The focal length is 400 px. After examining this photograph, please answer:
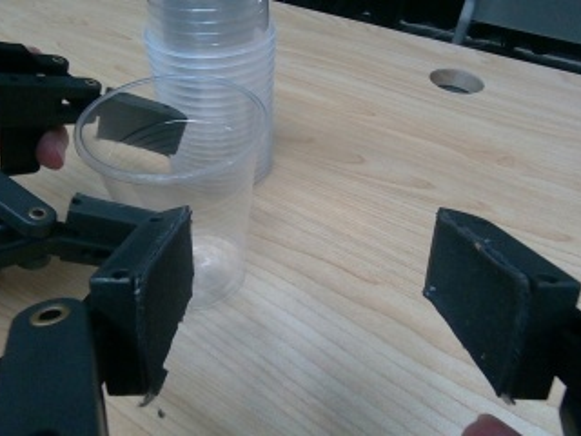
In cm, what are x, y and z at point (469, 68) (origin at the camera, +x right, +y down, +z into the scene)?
(17.8, -15.0, 40.1)

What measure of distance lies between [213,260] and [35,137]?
0.331ft

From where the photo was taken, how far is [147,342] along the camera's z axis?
0.070 metres

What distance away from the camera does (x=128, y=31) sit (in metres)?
0.428

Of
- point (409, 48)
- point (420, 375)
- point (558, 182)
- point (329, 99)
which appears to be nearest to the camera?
point (420, 375)

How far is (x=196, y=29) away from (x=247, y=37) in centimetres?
2.5

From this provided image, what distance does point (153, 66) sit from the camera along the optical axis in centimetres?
20.1

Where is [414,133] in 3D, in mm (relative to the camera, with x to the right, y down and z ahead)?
(97, -66, 314)

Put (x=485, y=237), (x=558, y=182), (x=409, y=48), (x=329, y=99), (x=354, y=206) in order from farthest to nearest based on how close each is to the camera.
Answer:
1. (x=409, y=48)
2. (x=329, y=99)
3. (x=558, y=182)
4. (x=354, y=206)
5. (x=485, y=237)

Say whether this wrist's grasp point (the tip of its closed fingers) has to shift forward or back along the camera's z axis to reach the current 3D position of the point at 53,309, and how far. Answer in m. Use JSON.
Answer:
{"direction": "back", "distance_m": 0.047}

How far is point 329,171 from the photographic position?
0.905 feet

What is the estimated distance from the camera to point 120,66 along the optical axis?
368mm

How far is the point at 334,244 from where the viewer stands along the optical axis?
0.230 metres

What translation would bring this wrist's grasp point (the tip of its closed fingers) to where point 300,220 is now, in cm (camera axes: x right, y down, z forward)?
(0.2, -0.5, 12.8)

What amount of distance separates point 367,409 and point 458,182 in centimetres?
17.2

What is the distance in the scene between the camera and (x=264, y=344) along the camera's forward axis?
0.605 ft

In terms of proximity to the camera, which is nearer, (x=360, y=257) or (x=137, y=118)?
(x=137, y=118)

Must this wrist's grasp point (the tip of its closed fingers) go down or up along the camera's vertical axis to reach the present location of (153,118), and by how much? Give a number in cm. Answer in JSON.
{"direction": "up", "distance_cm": 5.5}

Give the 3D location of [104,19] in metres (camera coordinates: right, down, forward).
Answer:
(-0.218, -0.233, 0.449)

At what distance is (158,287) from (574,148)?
0.347 metres

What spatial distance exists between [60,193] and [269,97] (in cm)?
14.6

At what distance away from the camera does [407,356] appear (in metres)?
0.185

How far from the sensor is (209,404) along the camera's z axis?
16.4cm

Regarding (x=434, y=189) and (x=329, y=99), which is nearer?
(x=434, y=189)

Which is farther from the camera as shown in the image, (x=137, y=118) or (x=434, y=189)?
(x=434, y=189)

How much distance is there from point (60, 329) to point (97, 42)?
1.419ft

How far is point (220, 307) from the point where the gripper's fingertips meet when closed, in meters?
0.100
